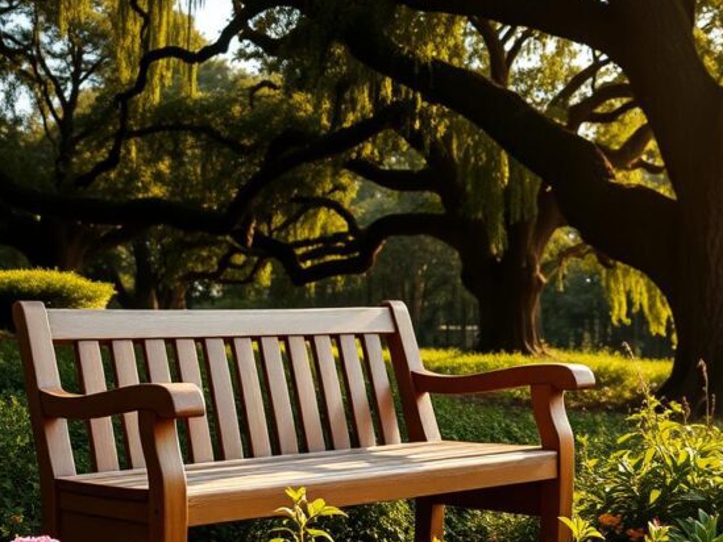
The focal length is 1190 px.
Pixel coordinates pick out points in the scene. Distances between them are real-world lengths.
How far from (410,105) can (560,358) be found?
446 centimetres

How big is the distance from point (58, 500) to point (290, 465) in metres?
0.68

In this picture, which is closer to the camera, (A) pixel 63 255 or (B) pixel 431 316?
(A) pixel 63 255

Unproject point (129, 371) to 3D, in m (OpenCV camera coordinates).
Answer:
(-0.63, 0.27, 3.22)

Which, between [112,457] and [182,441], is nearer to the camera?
[112,457]

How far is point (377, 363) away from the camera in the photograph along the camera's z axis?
13.1 feet

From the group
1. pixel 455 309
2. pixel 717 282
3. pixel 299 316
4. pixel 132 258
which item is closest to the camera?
pixel 299 316

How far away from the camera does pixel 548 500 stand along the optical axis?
143 inches

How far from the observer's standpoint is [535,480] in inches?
142

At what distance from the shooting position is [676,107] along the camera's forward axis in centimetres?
953

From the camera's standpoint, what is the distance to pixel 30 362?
2946 millimetres

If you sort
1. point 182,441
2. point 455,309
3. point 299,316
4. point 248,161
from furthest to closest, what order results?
point 455,309 > point 248,161 > point 182,441 > point 299,316

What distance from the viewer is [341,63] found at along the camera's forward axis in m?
11.6

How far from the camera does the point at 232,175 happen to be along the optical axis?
787 inches

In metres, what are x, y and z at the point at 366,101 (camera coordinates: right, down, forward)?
(0.05, -1.74, 12.20)

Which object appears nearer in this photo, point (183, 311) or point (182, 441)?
point (183, 311)

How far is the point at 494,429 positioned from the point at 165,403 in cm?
392

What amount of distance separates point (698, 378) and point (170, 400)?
7.39 metres

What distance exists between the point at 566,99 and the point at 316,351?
14462 mm

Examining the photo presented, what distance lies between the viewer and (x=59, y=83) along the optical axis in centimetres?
2524

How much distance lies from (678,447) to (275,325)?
156cm

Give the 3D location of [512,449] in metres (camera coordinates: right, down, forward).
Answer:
(0.47, 0.56, 3.74)

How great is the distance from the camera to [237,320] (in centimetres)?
357
